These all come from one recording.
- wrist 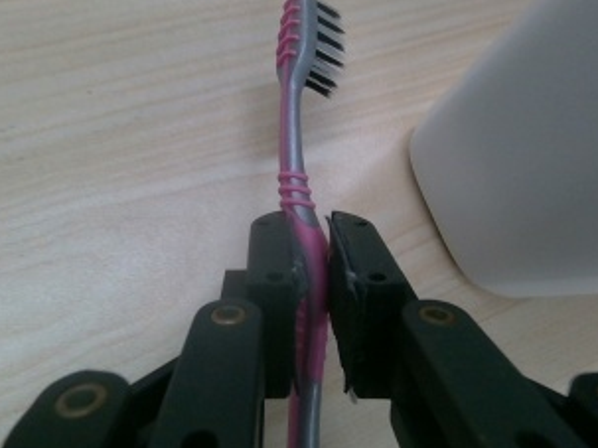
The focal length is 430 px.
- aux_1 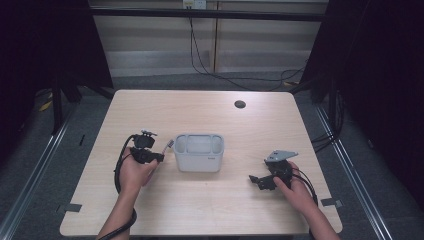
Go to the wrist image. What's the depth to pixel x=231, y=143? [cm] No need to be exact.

14 cm

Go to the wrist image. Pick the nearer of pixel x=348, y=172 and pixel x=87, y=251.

pixel x=87, y=251

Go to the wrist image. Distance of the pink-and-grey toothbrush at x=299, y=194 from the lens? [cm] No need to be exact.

10 cm

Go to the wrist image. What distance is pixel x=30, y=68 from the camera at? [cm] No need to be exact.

13 cm

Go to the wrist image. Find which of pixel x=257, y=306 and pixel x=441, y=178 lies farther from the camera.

pixel x=441, y=178

